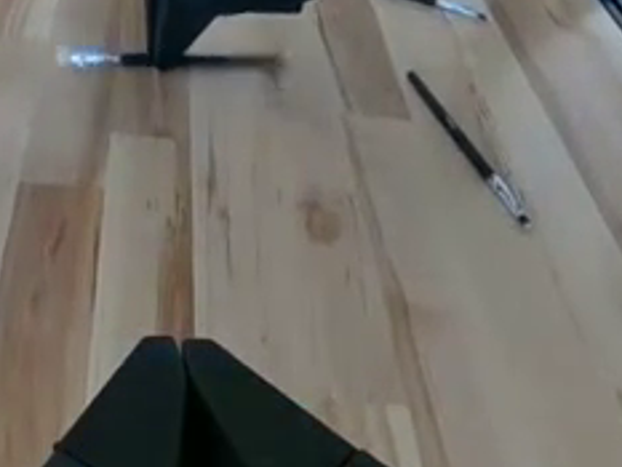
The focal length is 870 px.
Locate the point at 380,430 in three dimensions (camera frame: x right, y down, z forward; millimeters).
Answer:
(25, 78, 359)

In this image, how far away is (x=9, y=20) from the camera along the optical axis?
1.727 feet

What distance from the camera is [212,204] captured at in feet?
1.435

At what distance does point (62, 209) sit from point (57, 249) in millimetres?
29

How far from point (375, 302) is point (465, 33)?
291 millimetres

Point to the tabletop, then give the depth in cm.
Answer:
(166, 148), 46.3 cm

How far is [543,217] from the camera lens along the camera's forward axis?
0.493 metres

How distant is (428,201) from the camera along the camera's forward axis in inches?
18.91

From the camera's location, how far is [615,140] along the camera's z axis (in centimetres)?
56.8

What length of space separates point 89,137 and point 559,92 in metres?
0.310

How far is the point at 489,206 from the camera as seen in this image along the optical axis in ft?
1.610

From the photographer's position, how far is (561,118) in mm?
575

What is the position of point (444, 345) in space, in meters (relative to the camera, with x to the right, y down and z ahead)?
(0.056, 0.049, 0.404)

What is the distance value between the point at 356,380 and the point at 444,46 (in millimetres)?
310

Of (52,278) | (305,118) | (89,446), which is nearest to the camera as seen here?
(89,446)

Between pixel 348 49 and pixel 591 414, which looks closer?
pixel 591 414

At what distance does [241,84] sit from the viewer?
0.527 metres

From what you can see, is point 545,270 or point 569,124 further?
point 569,124
